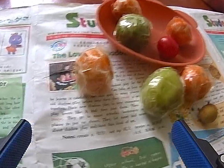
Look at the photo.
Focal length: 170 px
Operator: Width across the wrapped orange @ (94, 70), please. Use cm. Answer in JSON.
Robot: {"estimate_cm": 3.3}
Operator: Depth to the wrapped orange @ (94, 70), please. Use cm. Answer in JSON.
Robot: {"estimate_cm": 14.7}
